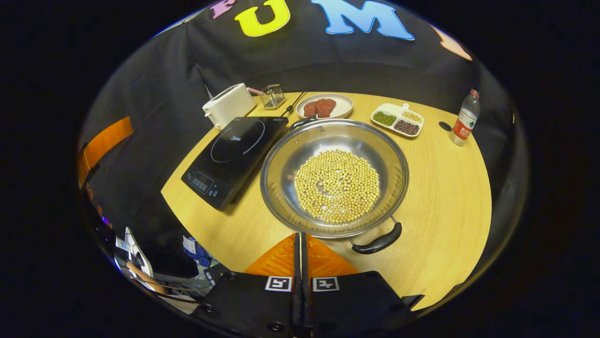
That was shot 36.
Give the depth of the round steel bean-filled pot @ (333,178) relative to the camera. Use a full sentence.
The depth of the round steel bean-filled pot @ (333,178) is 31.1 cm.
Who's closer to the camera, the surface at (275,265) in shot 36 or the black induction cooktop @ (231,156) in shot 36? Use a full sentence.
Of the surface at (275,265) in shot 36 and the black induction cooktop @ (231,156) in shot 36, the one in front from the camera's view is the surface at (275,265) in shot 36.
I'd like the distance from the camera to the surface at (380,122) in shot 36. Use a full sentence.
From where the picture was taken, the surface at (380,122) in shot 36 is about 37.5 cm away.
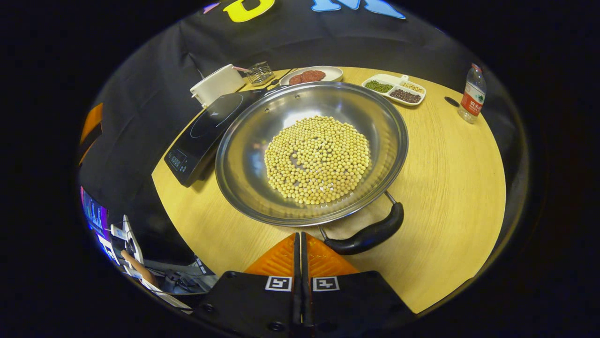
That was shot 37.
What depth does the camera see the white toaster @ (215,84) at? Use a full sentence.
In camera coordinates, the white toaster @ (215,84) has a depth of 44.0 cm.
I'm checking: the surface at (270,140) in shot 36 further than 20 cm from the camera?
yes
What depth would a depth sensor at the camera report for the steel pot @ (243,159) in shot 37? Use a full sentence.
The estimated depth of the steel pot @ (243,159) in shot 37 from the camera is 23.5 cm.
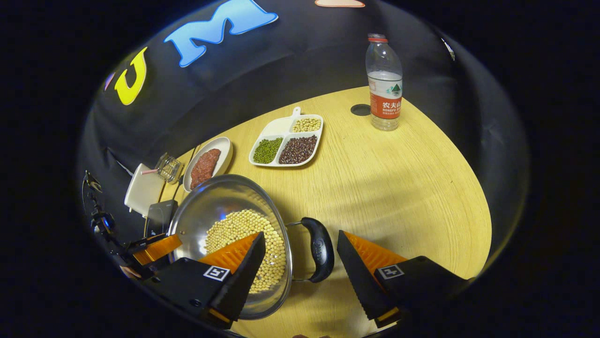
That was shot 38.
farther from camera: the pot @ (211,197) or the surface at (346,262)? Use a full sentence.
For the pot @ (211,197) versus the surface at (346,262), the deeper object is the pot @ (211,197).
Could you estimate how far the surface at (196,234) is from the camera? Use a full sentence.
The z-distance from the camera to the surface at (196,234) is 22.7 cm.
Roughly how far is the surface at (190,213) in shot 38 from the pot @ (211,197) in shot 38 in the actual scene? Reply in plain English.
Straight-line distance, the surface at (190,213) in shot 38 to the pot @ (211,197) in shot 38: 6.8 cm.
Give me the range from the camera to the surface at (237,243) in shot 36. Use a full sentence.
The z-distance from the camera to the surface at (237,243) in shot 36 is 27.2 cm.
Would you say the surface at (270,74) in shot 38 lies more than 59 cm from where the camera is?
no
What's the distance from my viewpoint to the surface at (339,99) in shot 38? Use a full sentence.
The camera depth at the surface at (339,99) in shot 38 is 37.2 cm.
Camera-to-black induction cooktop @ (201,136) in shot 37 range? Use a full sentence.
The black induction cooktop @ (201,136) in shot 37 sits 30.6 cm from the camera.
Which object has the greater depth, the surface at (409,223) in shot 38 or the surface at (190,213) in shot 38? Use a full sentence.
When the surface at (409,223) in shot 38 and the surface at (190,213) in shot 38 are compared by camera distance, the farther is the surface at (190,213) in shot 38.
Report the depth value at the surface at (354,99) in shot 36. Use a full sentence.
The surface at (354,99) in shot 36 lies at roughly 51.1 cm from the camera.
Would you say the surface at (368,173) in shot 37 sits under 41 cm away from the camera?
yes
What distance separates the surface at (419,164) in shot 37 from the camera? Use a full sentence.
The depth of the surface at (419,164) in shot 37 is 18.0 cm.
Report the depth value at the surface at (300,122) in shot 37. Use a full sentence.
From the lens, the surface at (300,122) in shot 37 is about 27.1 cm away.
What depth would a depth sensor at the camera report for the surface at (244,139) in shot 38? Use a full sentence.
The camera's distance to the surface at (244,139) in shot 38 comes out to 41.4 cm.
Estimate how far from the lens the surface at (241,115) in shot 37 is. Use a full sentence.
The surface at (241,115) in shot 37 has a depth from the camera of 24.5 cm.
